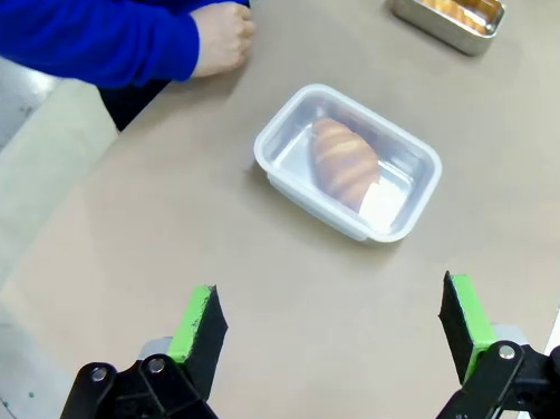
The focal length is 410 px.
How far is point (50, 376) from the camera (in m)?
1.016
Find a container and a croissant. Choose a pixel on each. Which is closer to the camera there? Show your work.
Container: at (305, 157), depth: about 49.5 cm
Croissant: at (347, 171), depth: about 44.9 cm
Compare the depths: 44.9 < 49.5
Answer: croissant
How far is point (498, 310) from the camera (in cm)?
43.4
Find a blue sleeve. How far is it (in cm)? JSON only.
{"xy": [35, 15], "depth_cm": 30.0}
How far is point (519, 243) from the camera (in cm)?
47.7
